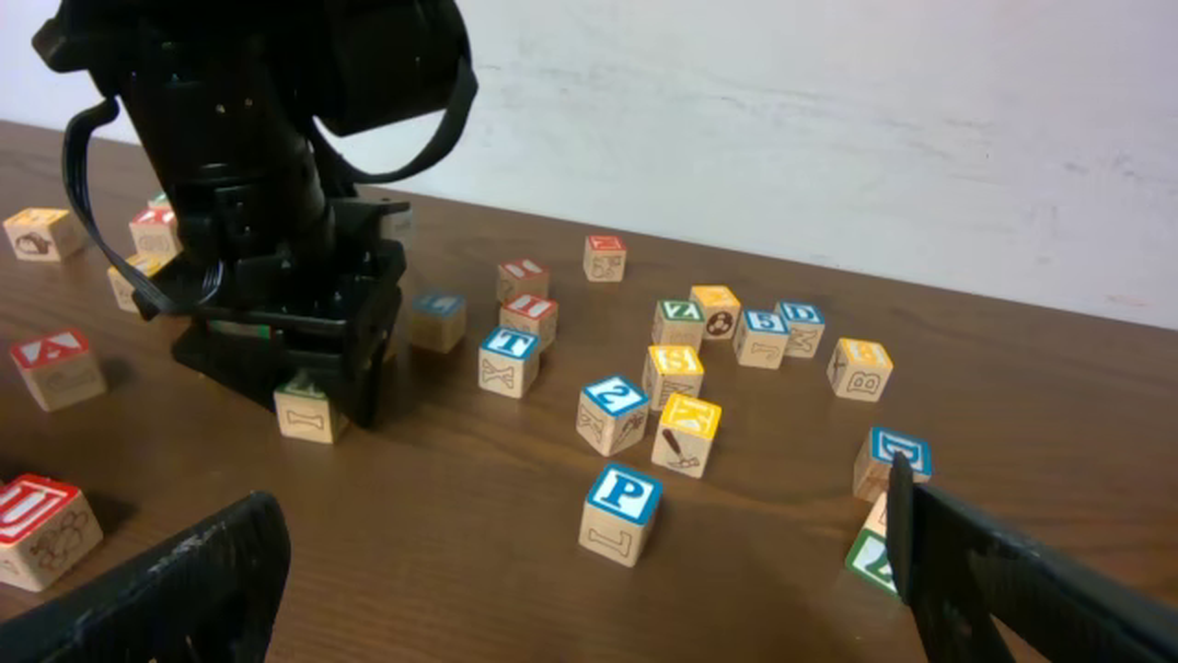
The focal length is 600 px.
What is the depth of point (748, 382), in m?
0.416
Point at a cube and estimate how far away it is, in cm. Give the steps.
Position in the image: (628, 490)
Edge pixels: (601, 553), (636, 472)
Apparent span = √((636 - 601)² + (553 - 472)²) = 88 px
Real span ≈ 4.1 cm
Depth = focal length · real span / apparent span = 600 · 4.1 / 88 = 28.0 cm
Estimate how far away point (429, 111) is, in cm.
26.4
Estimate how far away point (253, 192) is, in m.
0.229
